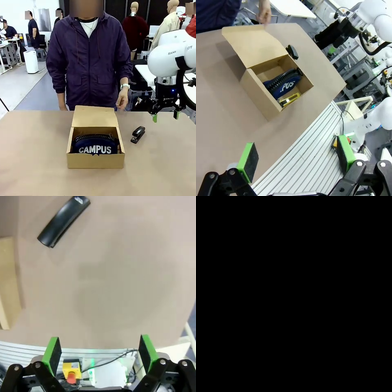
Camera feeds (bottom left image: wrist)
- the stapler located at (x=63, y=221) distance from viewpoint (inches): 8.7
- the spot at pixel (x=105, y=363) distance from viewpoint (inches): 23.9
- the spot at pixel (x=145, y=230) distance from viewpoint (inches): 11.0
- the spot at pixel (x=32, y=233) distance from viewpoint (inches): 10.4
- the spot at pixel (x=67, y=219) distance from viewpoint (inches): 8.7
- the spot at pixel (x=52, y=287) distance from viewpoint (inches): 12.7
